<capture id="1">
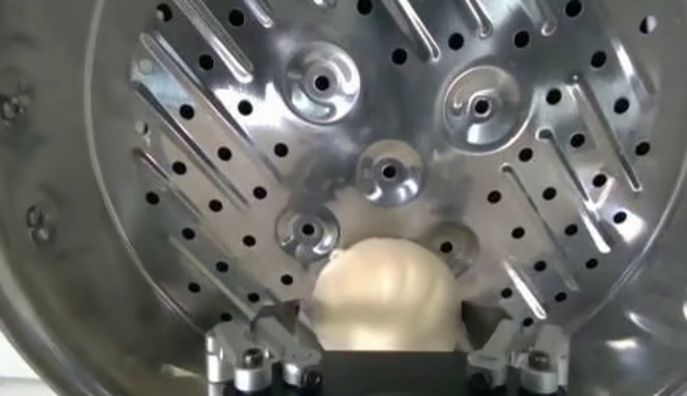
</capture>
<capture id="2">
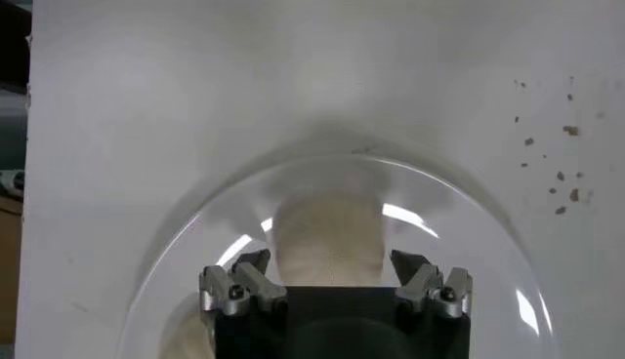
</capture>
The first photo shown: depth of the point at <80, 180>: 197mm
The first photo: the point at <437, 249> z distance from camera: 225mm
